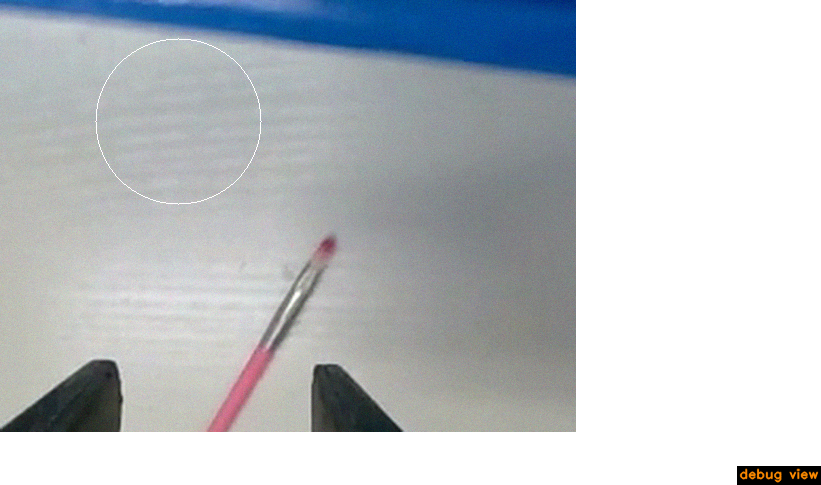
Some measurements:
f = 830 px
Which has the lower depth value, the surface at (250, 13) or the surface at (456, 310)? The surface at (250, 13).
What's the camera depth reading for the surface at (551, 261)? 8.9 inches.
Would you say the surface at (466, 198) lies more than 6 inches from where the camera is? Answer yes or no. Yes.
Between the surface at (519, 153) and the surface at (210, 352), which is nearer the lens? The surface at (519, 153).
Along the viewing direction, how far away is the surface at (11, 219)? 10.0 inches.
